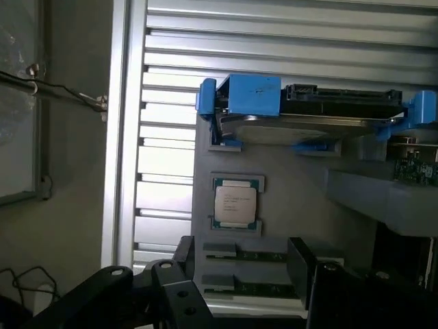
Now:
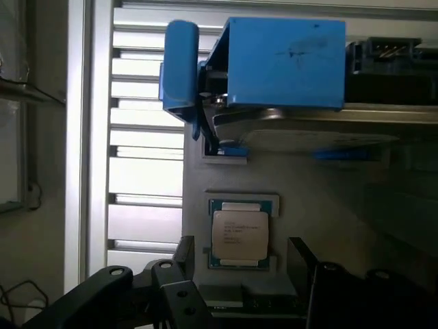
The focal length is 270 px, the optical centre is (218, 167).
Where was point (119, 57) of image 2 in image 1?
[147, 71]
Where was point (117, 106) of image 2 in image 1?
[145, 108]
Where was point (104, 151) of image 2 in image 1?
[135, 142]
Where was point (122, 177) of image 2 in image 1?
[148, 161]
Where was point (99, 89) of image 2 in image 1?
[132, 95]
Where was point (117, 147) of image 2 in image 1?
[144, 138]
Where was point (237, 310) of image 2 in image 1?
[232, 258]
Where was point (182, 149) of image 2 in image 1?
[194, 141]
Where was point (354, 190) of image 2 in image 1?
[320, 174]
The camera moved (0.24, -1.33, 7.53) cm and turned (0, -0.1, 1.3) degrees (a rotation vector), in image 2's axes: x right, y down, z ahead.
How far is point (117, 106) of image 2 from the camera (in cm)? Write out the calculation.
In image 1: (145, 108)
Lens distortion: small
With the camera's turn undone = (145, 108) rotated by (0, 0.1, -1.3) degrees = (144, 110)
Parallax in x = 144 - 117 = 27 px
Pixels from centre = 144 - 218 = -74 px
Depth = (focal length × move right - pixels from centre × move ahead) / parallax = (270 × 0.24 - (-74) × 7.53) / 27 = (64.8 - (-557.22)) / 27 = 622.02 / 27 = 23.0 cm
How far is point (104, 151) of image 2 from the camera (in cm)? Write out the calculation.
In image 1: (135, 142)
Lens distortion: small
With the camera's turn undone = (135, 142) rotated by (0, 0.1, -1.3) degrees = (135, 144)
Parallax in x = 135 - 104 = 31 px
Pixels from centre = 135 - 218 = -83 px
Depth = (focal length × move right - pixels from centre × move ahead) / parallax = (270 × 0.24 - (-83) × 7.53) / 31 = (64.8 - (-624.99)) / 31 = 689.79 / 31 = 22.3 cm
